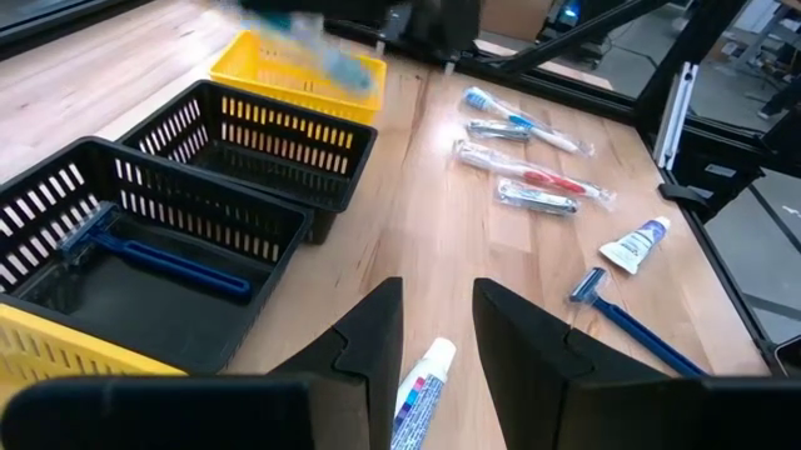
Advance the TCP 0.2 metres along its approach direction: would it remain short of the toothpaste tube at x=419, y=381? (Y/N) N.
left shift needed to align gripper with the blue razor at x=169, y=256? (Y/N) Y.
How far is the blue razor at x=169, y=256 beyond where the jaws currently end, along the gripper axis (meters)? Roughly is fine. 0.14
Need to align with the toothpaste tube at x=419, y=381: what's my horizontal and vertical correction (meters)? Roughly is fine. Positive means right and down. [0.00, 0.11]
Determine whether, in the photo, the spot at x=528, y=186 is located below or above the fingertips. Above.
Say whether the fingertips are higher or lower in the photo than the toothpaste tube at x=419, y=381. Higher.
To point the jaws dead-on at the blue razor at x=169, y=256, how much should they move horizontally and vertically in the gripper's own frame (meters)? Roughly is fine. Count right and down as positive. [-0.16, 0.05]
